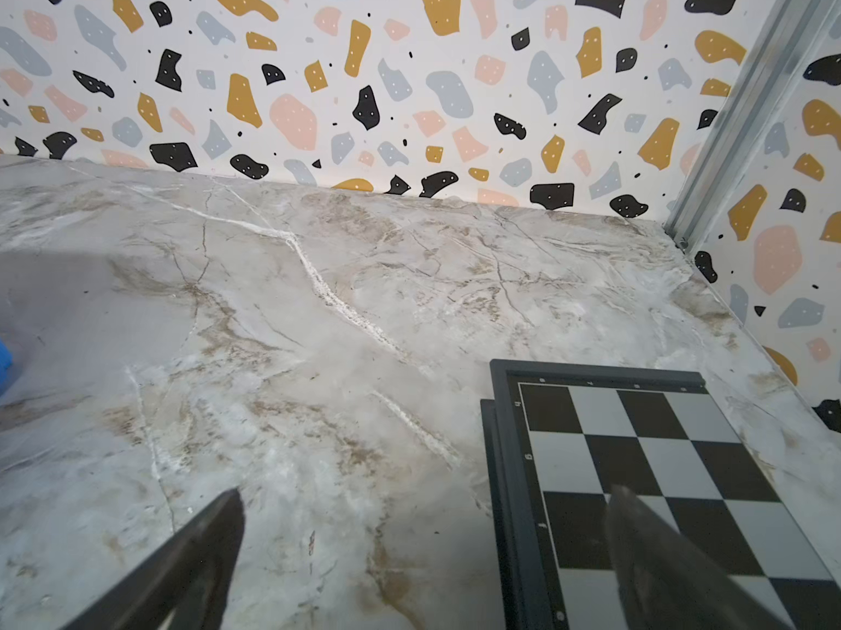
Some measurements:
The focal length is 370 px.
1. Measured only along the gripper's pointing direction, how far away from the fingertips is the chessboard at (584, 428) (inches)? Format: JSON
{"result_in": 3.0}
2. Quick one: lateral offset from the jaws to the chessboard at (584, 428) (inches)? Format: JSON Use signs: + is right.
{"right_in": 3.2}
